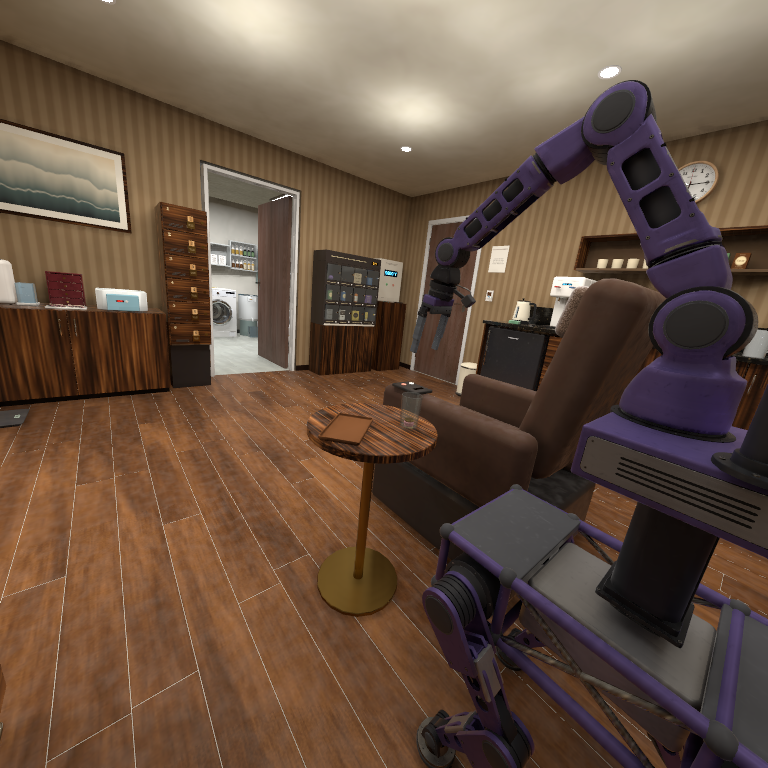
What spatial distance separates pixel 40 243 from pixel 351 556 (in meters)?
3.28

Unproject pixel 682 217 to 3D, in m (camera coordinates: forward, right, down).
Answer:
(0.473, 0.434, -0.242)

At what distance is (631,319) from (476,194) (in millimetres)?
3529

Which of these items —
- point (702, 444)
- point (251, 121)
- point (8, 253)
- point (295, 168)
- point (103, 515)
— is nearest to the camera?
point (702, 444)

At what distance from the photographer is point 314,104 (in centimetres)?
251.3

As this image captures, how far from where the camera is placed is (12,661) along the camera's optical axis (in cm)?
86.3

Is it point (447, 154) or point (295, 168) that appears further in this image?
point (295, 168)

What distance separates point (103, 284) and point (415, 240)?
11.669ft

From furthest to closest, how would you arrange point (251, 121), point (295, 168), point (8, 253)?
point (295, 168), point (251, 121), point (8, 253)

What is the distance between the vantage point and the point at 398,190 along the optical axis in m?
4.33

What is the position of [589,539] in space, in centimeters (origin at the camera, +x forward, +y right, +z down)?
(77.8, 49.1, 37.1)

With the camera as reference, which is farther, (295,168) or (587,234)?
(295,168)

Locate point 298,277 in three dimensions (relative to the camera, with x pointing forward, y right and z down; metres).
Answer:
(3.846, -1.009, -1.257)

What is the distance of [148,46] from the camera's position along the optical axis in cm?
205.9

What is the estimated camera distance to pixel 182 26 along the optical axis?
1.86 meters

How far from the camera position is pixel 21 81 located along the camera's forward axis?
2.24m

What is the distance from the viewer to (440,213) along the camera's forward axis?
4210 mm

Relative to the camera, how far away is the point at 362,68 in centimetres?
205.3

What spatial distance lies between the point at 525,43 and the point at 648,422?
7.404 feet

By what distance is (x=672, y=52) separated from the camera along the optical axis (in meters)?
1.69

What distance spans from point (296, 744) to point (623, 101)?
142.9 centimetres

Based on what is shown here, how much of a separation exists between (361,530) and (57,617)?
937 mm

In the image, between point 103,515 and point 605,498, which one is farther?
point 605,498
